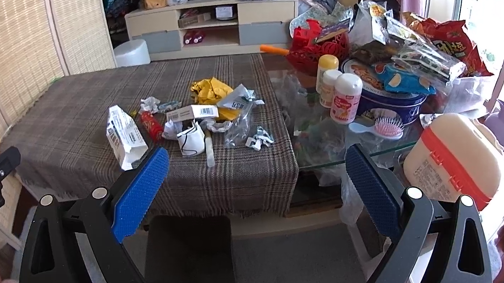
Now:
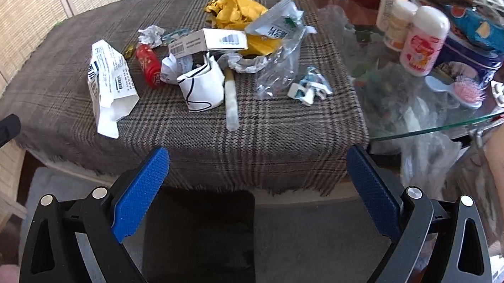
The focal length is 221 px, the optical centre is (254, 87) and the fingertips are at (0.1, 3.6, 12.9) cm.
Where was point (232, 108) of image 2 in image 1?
[210, 154]
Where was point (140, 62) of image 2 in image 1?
[145, 123]
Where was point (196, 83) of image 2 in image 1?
[188, 138]
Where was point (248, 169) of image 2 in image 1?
[223, 193]
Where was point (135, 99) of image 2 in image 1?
[145, 148]
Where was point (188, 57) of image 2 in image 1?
[179, 122]
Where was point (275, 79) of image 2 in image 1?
[236, 135]
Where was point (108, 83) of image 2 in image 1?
[125, 137]
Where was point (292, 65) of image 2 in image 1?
[248, 125]
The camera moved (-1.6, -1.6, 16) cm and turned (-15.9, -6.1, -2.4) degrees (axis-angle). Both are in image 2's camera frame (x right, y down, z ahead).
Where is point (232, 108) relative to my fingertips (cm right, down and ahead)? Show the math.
In image 1: (210, 154)
Lens distortion: too large to triangulate
Depth by eye ≈ 25.3 cm
Right of the camera = (x - centre x) · depth / focal length = (232 - 254) · 25.3 / 221 = -2.5 cm
Down from the camera = (y - centre y) · depth / focal length = (108 - 87) · 25.3 / 221 = 2.4 cm
From the fingertips = (right, down, depth) - fingertips = (-2.5, 2.4, 25.3) - (0.1, 3.6, 12.9) = (-2.6, -1.2, 12.4) cm
Is that point where the fingertips would close? no
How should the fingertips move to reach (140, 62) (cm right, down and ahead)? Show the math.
In image 1: (145, 123)
Lens distortion: too large to triangulate
Depth by eye ≈ 31.2 cm
Right of the camera ≈ -18.0 cm
Down from the camera ≈ -4.0 cm
From the fingertips = (right, down, depth) - fingertips = (-18.0, -4.0, 31.2) - (0.1, 3.6, 12.9) = (-18.1, -7.6, 18.3) cm
Is that point where the fingertips would close? no
